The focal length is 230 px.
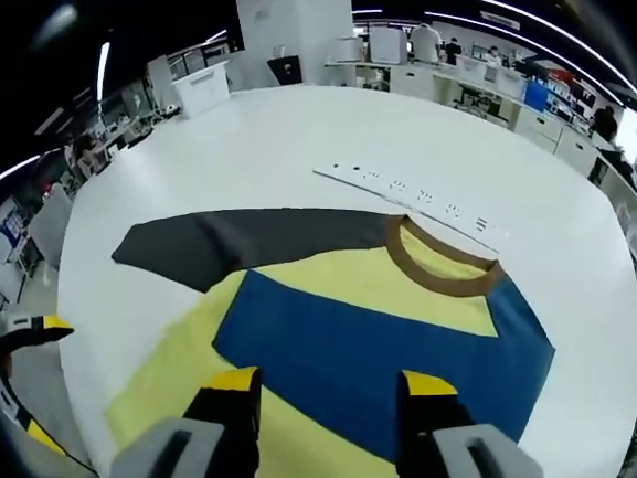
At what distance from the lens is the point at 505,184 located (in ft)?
1.006

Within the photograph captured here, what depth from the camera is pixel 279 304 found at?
205 mm

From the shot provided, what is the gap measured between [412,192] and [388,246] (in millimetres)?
113

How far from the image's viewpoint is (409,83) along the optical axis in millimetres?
1598

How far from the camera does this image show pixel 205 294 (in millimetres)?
224

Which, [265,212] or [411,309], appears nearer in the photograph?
[411,309]

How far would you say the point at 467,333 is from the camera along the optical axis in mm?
162

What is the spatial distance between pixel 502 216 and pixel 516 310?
0.506 feet

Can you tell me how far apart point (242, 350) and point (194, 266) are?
0.131m

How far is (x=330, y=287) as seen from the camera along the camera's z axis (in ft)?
0.699

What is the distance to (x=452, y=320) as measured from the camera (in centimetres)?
17.3

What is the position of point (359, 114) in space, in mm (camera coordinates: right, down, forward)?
(103, -329, 541)

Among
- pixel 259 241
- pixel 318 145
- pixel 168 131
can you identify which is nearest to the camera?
pixel 259 241

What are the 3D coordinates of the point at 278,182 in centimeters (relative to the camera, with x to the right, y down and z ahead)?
(-6.1, -8.7, 34.9)

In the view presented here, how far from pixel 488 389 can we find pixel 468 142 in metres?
0.490

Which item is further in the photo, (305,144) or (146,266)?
(305,144)

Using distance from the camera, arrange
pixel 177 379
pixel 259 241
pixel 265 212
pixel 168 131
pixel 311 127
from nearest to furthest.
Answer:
1. pixel 177 379
2. pixel 259 241
3. pixel 265 212
4. pixel 311 127
5. pixel 168 131

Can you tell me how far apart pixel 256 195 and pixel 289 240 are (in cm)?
11.4

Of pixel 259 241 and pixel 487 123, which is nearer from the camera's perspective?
pixel 259 241

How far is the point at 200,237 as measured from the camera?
287mm

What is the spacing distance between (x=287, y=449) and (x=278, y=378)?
6.1cm

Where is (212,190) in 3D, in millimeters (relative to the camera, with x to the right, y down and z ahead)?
(-182, -87, 367)

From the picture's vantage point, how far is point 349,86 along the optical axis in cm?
229.3
